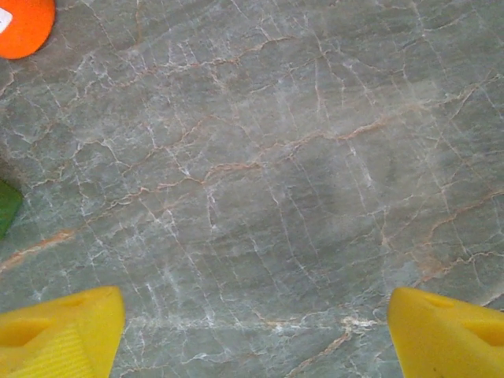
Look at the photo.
The orange cylindrical bottle at 27,20: how far above or below the gripper axis, as the wrist camera sees it? No need to be exact. -> 8 centimetres up in the tool frame.
The orange cylindrical bottle at 27,20 is how far from the camera? No need to be exact. -> About 15 centimetres from the camera.
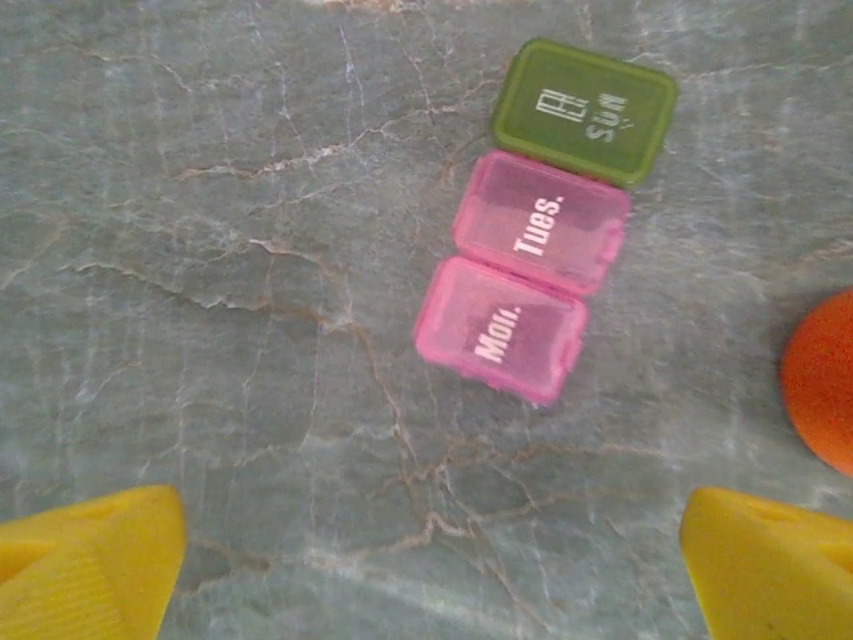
The translucent pink box at 511,334: how far above or below the gripper axis, as the wrist camera sees it? No need to be exact. -> 1 centimetre up in the tool frame.
The translucent pink box at 511,334 is how far from the camera? No need to be exact. -> About 13 centimetres from the camera.
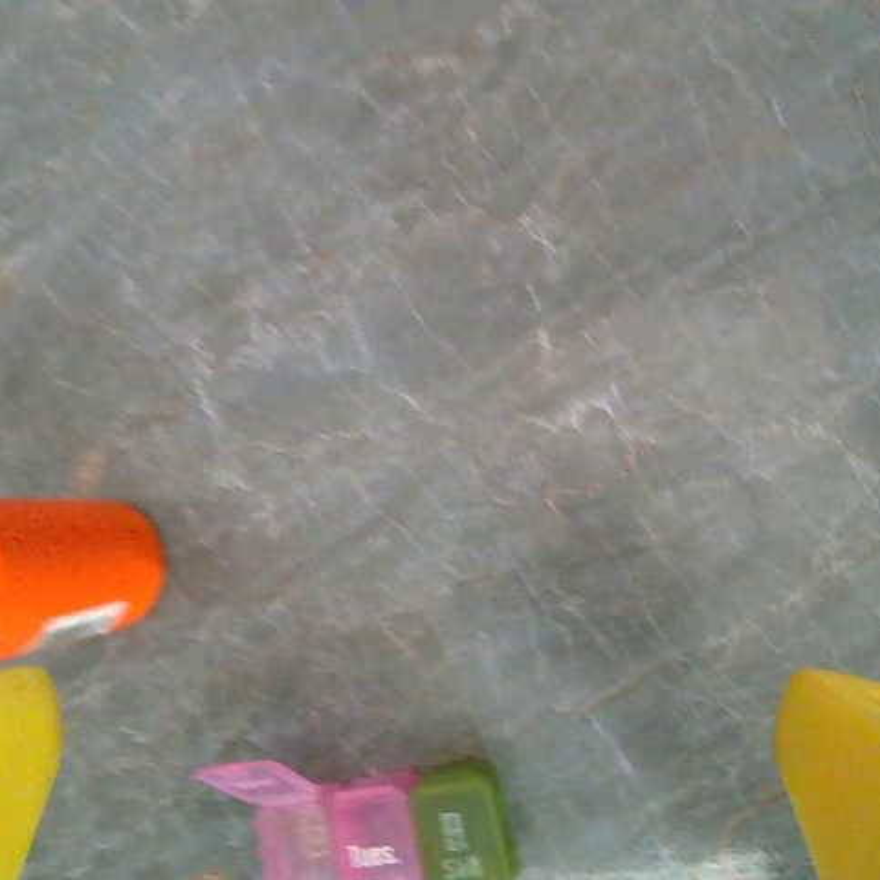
The green box at 459,805: how far above or below the gripper axis, as the wrist camera sees it? No need to be exact. -> 14 centimetres down in the tool frame.
The white label at 98,622 is how far from the camera? No need to be exact. -> About 26 centimetres from the camera.
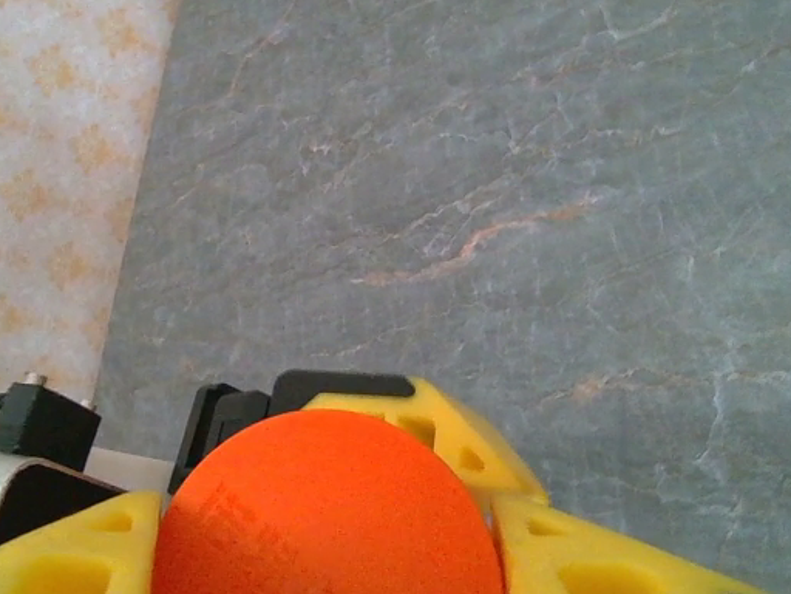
The orange cap at 323,546 is how far from the camera? No need to be exact. -> About 8 centimetres from the camera.
